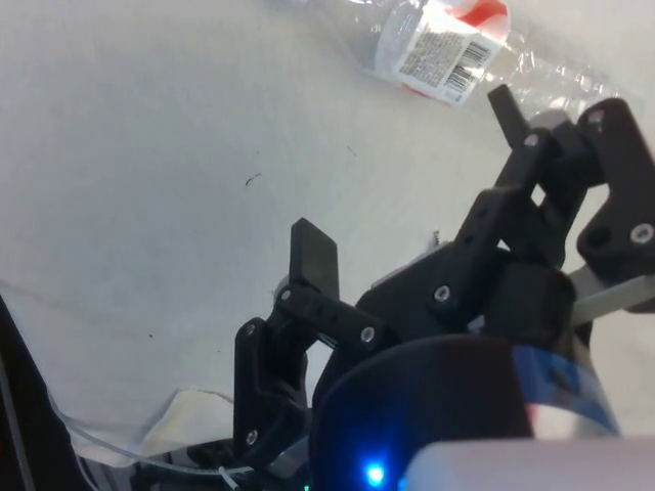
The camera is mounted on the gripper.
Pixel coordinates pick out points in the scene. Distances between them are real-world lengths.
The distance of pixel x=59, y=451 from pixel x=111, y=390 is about 0.175 m.
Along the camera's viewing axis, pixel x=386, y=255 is 0.520 m out.
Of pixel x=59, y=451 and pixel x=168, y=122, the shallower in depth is pixel x=168, y=122.
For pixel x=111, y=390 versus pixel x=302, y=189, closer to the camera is pixel x=302, y=189.
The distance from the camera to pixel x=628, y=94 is 0.420 m.
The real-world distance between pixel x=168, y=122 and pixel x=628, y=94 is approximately 0.312 m.
